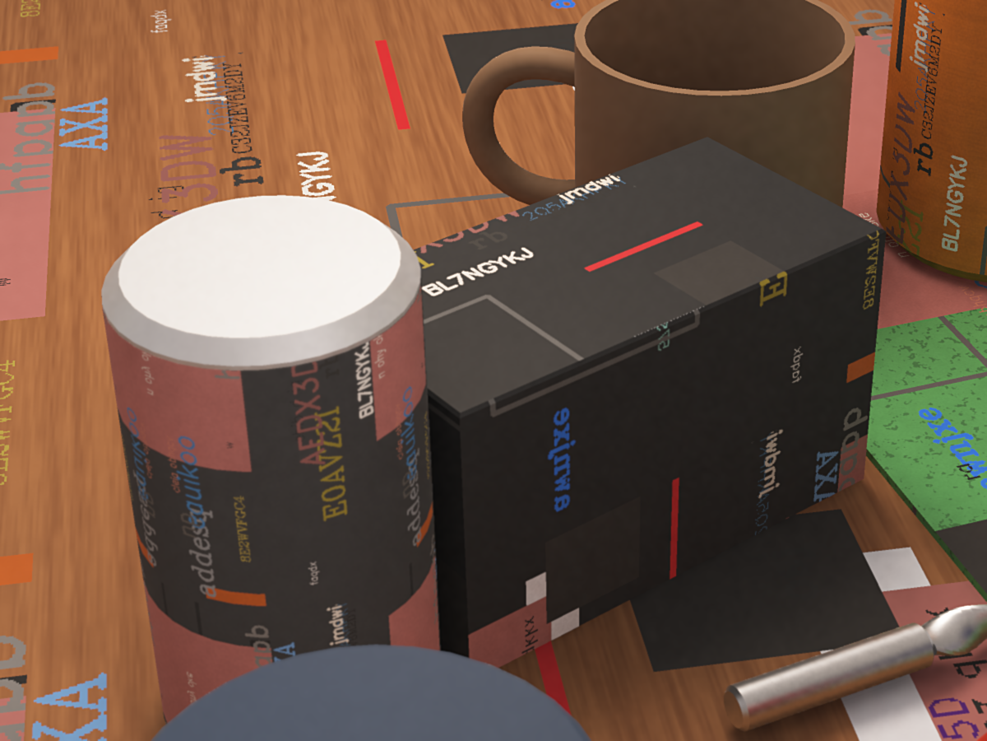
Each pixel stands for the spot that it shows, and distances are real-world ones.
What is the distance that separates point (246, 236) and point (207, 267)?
1.4 centimetres

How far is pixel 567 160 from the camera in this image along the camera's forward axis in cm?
72.4

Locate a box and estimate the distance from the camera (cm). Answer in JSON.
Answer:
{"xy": [637, 386], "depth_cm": 48.7}

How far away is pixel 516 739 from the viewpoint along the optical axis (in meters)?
0.306

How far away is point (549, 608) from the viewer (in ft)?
1.651

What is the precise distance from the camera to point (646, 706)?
490 millimetres

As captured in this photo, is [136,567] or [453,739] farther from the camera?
[136,567]

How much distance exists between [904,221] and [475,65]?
21.1 cm

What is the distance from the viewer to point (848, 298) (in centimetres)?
52.2

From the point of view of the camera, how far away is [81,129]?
754 millimetres

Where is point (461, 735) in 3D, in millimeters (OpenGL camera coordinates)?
(-5, -54, -307)

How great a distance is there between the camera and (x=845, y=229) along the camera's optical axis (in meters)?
0.519

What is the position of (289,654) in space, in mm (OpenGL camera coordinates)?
(-44, -61, -441)

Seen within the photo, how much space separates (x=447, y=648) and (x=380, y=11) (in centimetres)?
39.9

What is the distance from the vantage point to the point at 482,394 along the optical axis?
46.1 centimetres

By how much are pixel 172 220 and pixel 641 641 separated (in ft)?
0.523

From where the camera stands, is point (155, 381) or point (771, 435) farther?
point (771, 435)

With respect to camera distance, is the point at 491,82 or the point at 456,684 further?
the point at 491,82
